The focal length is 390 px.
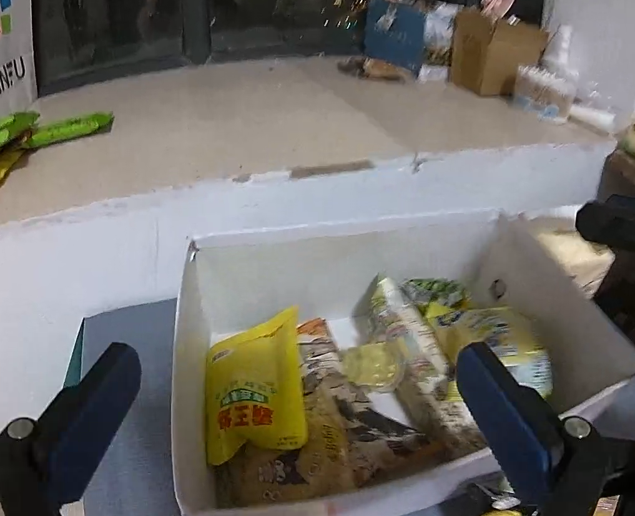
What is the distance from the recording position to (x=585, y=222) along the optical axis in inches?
5.71

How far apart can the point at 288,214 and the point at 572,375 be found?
30.6 cm

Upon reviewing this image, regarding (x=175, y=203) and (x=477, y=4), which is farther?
(x=477, y=4)

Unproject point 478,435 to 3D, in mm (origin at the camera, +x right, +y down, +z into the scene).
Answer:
(110, 122, 226)

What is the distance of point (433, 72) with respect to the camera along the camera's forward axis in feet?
2.200

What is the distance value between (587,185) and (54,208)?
79.9cm

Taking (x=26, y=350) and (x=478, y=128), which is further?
(x=478, y=128)

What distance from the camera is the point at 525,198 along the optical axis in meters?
0.514

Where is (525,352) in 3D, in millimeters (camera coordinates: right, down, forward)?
(144, 67, 233)

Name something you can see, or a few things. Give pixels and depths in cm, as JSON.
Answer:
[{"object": "small brown box", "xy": [492, 49], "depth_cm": 56.3}, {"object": "yellow pouch", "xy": [255, 389], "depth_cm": 24.7}, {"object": "white cardboard box", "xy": [339, 252], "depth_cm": 32.4}, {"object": "brown packet", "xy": [353, 433], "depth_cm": 24.4}]

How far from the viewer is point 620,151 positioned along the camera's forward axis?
1.748 ft

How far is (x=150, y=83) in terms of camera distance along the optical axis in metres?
0.626

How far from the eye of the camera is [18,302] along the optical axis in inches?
12.69

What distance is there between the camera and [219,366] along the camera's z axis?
0.280 metres

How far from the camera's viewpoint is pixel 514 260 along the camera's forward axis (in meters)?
0.330

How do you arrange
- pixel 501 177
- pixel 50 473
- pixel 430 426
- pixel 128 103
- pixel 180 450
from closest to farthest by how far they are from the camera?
pixel 50 473 → pixel 180 450 → pixel 430 426 → pixel 501 177 → pixel 128 103

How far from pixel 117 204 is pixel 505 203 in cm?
49.0

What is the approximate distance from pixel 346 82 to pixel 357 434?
1.862 feet
